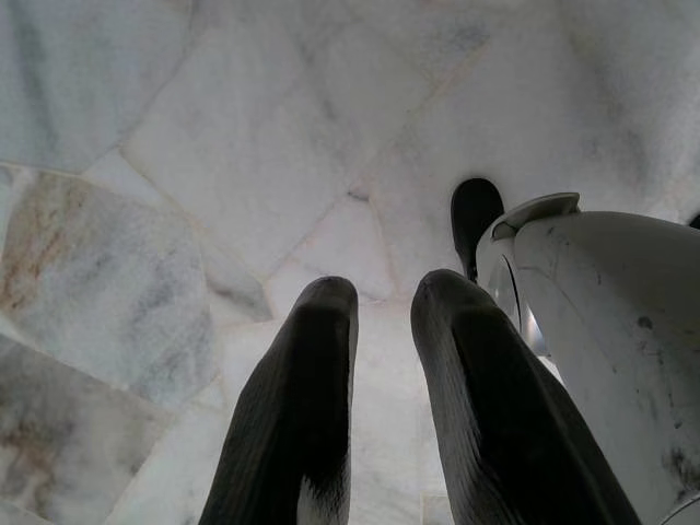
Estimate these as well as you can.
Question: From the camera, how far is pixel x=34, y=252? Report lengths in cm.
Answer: 71.2

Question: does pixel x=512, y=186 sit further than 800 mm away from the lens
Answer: No.

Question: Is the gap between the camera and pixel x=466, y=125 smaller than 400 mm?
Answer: No.

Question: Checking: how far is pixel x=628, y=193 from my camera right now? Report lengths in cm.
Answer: 57.2

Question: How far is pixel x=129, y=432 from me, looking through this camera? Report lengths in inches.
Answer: 29.3

